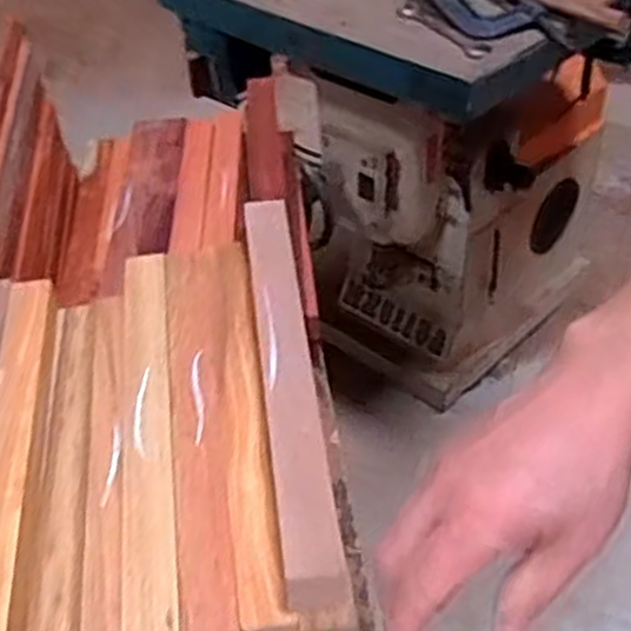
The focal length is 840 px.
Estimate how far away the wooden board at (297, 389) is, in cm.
52.4
